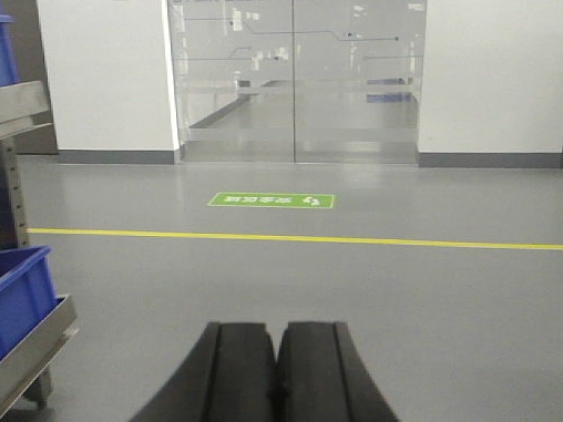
> the depth at the surface at <544, 101>?
3.70 m.
> More than 7 m between the camera and the surface at <545, 24>? (yes/no)
No.
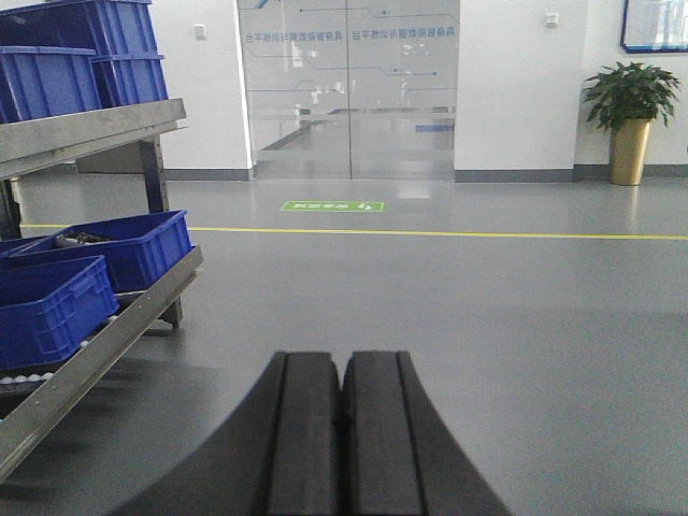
> the depth at the surface at <209, 31>?
4.39 m.
> More than 0.9 m between the camera and the metal rack at pixel <96, 344>? (yes/no)
Yes.
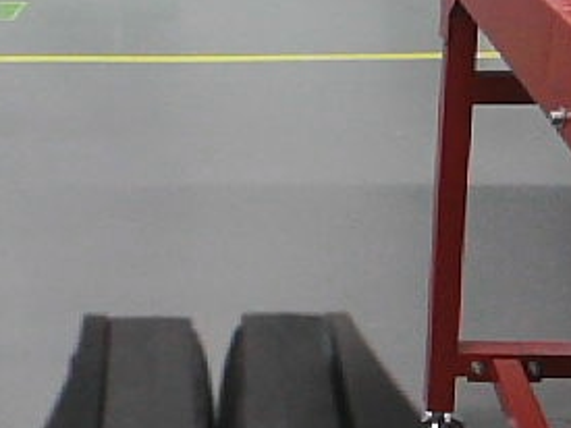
> the depth at the surface at <343, 94>?
2.93 m.
> More than 1 m between the camera and the surface at <515, 325>? (yes/no)
Yes.
